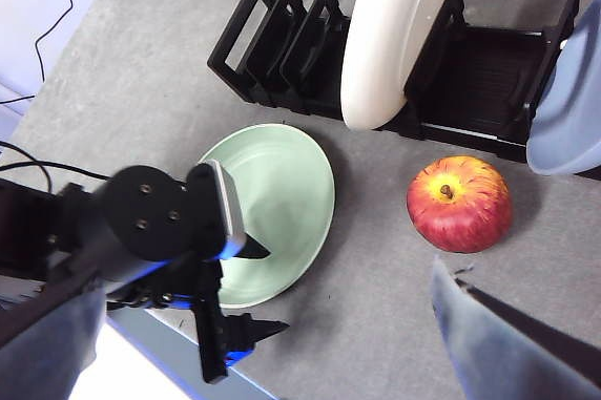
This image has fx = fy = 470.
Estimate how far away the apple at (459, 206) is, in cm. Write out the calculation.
Real size: about 7.0 cm
Edges: (459, 156), (459, 251)
Apparent size = 251 - 156 = 95 px
Distance = focal length * real size / apparent size = 470 * 7.0 / 95 = 34.6 cm
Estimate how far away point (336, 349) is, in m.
0.409
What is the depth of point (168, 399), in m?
0.476
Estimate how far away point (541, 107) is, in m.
0.382
